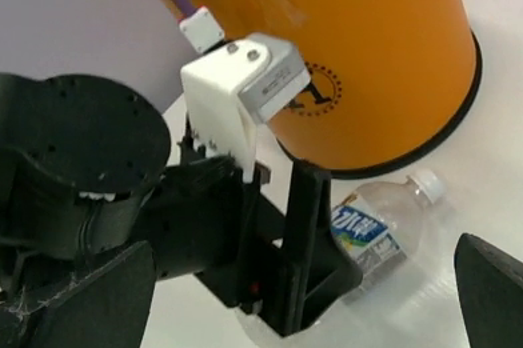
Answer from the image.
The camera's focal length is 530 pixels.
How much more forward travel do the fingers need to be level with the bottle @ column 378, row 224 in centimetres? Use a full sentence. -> Counting only the direction the gripper points, the bottle @ column 378, row 224 is ahead of the jaw tips by 15cm.
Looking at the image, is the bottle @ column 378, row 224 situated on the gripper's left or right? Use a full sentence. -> In the photo, the bottle @ column 378, row 224 is found to the right of the gripper.
